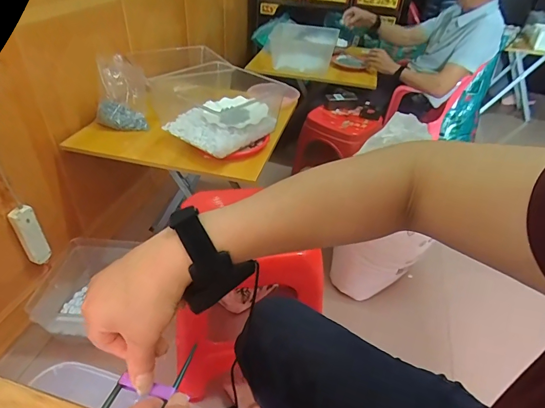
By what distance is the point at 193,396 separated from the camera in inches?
40.64

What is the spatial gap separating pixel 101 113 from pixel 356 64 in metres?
1.241

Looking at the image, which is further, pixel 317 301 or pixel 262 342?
pixel 317 301

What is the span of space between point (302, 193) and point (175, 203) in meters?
1.065

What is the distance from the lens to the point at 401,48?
6.382 feet

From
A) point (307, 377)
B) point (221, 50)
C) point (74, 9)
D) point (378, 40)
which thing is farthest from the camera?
point (221, 50)

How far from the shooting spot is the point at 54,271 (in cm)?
116.1

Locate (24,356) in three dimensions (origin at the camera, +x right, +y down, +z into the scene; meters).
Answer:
(-0.708, 0.435, 1.061)

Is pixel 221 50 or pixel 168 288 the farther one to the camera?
pixel 221 50

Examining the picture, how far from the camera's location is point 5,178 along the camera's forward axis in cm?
97.1

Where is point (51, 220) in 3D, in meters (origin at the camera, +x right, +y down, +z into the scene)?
(-0.685, 0.051, 1.153)

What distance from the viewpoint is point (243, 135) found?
3.482 feet

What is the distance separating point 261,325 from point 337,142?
0.981 metres

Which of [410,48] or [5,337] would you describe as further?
[410,48]

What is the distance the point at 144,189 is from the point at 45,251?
645mm

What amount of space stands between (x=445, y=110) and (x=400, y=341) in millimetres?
1139

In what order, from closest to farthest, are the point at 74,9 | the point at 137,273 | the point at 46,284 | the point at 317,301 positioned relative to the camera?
the point at 137,273 < the point at 317,301 < the point at 46,284 < the point at 74,9

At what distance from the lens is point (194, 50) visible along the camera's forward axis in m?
1.557

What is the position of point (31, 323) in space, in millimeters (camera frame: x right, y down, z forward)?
(-709, 351, 1095)

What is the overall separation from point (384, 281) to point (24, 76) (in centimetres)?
125.5

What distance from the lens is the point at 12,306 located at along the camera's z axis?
1.060 meters

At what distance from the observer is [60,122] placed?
1146 millimetres

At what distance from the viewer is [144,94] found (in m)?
1.162
